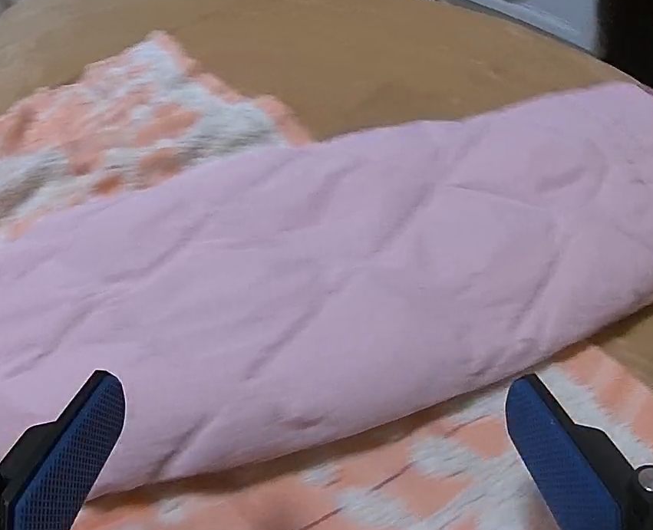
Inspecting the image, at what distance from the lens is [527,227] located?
0.659 feet

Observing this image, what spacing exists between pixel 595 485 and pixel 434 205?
167 millimetres

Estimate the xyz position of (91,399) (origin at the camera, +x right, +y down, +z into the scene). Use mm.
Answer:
(-54, 31, 96)

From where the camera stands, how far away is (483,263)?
0.628 ft

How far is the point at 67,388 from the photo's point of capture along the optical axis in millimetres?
165

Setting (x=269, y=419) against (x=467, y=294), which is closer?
(x=269, y=419)

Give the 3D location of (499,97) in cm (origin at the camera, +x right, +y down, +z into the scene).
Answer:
(12.4, -11.9, 30.6)

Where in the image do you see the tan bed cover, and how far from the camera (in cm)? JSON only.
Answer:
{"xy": [319, 28], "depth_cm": 42.9}

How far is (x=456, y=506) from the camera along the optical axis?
6.16 inches

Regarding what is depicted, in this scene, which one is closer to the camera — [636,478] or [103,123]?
[636,478]

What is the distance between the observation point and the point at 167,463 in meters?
0.155

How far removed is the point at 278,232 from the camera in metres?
0.217

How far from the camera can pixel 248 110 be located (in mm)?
321

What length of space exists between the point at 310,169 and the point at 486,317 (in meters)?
0.124

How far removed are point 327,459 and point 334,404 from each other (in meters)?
0.030

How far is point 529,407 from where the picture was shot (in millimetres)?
101

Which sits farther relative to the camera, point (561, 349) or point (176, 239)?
point (176, 239)

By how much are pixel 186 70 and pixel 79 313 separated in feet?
0.976
